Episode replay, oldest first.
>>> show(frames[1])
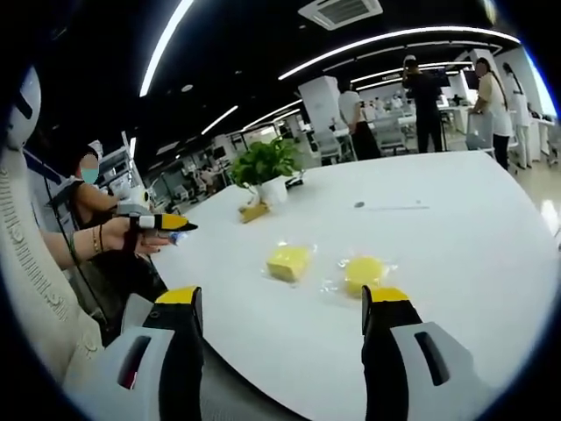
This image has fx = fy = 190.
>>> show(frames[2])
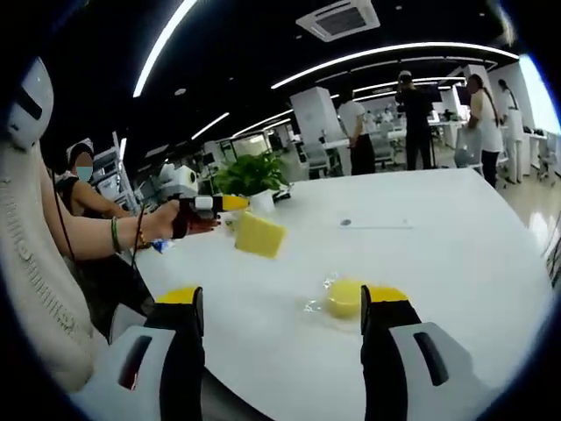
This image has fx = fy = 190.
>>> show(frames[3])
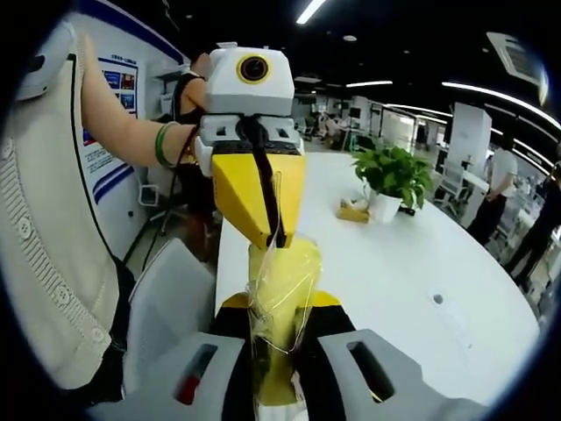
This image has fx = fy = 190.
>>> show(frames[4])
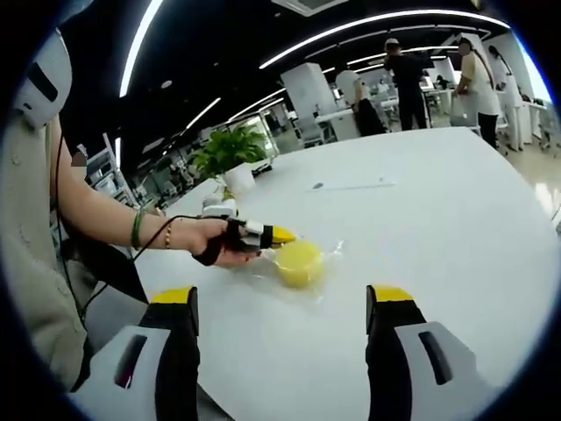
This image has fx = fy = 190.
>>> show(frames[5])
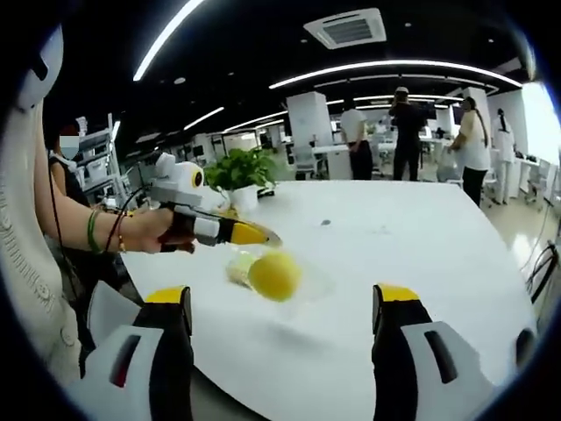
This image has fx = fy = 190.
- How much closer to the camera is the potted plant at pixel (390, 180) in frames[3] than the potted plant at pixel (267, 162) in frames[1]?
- 27.3 cm
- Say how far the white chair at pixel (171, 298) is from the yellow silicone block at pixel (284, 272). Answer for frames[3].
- 35.6 cm
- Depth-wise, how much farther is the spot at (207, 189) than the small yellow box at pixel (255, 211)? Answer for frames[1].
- 474.1 cm
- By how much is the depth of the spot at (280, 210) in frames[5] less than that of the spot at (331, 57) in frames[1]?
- 272.4 cm
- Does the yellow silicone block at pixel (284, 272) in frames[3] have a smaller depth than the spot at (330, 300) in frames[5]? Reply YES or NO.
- YES
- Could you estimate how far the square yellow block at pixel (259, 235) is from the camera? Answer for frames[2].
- 33.2 cm
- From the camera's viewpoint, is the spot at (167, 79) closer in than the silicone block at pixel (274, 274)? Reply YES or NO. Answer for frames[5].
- NO
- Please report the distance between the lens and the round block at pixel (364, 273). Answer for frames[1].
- 30.5 cm
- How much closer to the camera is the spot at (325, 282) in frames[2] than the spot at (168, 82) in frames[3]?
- 143.0 cm
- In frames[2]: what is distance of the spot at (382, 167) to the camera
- 287.7 cm
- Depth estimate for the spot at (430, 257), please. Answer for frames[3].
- 50.9 cm
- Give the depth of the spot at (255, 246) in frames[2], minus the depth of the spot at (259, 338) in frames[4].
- 11.1 cm
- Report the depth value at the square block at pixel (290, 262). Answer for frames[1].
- 41.7 cm
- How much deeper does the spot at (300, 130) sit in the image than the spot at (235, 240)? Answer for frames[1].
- 462.0 cm
